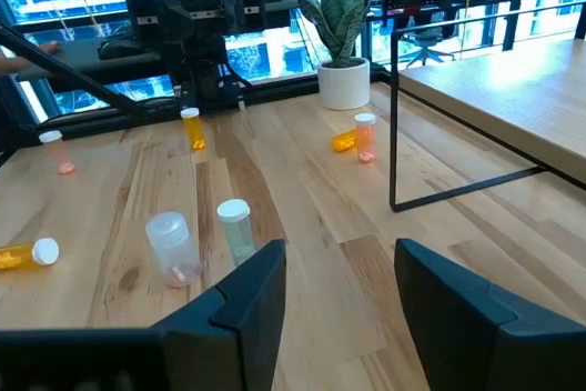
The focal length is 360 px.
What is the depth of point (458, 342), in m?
0.07
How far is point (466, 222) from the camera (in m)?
0.36
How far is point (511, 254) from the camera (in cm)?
32.1
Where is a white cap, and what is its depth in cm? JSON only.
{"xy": [232, 211], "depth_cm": 31.3}
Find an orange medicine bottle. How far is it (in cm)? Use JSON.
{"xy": [24, 256], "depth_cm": 36.0}
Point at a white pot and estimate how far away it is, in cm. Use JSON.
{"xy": [343, 81], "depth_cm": 63.9}
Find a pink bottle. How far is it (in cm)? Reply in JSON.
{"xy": [52, 140], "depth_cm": 52.1}
